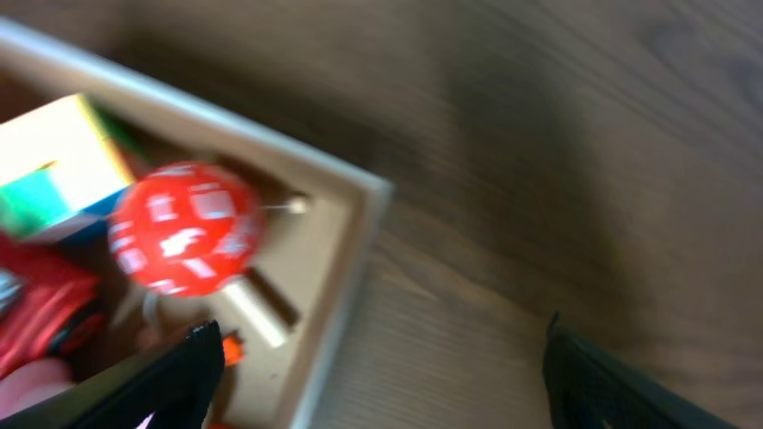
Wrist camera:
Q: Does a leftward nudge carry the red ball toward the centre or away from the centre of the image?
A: away from the centre
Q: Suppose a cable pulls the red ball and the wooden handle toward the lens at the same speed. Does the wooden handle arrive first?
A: no
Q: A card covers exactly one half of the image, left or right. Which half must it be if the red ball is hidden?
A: left
